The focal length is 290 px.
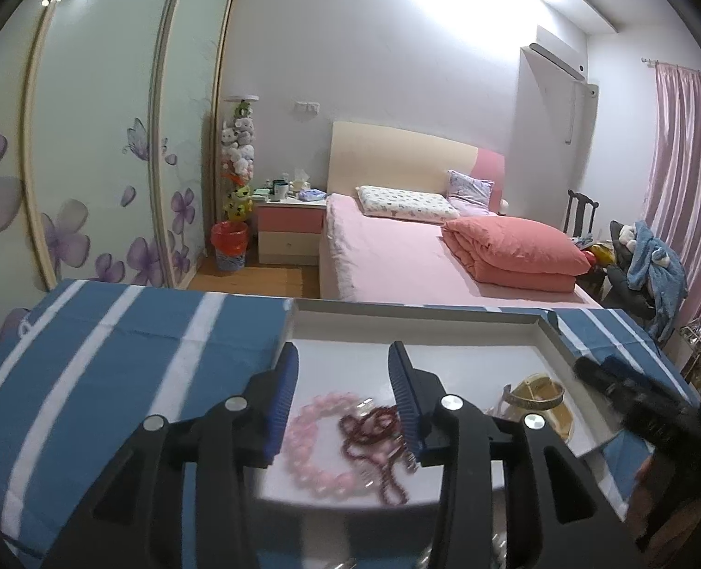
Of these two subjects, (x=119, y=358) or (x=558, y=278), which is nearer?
(x=119, y=358)

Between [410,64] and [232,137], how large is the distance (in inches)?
55.80

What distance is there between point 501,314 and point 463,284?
2.762 ft

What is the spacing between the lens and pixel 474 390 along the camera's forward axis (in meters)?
0.247

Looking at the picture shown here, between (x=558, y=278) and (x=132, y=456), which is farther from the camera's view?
(x=558, y=278)

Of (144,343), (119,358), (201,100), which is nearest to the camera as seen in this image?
(119,358)

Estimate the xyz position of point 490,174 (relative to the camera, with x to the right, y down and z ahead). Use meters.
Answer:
(1.174, -0.909, 2.037)

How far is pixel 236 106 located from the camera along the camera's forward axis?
1.531 metres

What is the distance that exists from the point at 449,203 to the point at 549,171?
140.4cm

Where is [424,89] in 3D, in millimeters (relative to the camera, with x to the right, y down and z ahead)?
(574, -1483, 1739)

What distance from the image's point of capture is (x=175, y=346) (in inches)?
9.74

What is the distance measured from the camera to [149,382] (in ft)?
0.658

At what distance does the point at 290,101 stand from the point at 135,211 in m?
1.338

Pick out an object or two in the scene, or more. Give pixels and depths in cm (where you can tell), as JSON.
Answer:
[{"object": "dark red bead string", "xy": [373, 442]}, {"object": "pink bed", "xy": [415, 257], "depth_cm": 127.1}, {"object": "pink bead bracelet", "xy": [317, 442]}]

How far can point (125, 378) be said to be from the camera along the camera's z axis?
0.194 meters

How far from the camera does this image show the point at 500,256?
1054 millimetres

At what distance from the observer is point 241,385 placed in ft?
0.737

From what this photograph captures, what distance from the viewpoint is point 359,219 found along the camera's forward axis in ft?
5.355
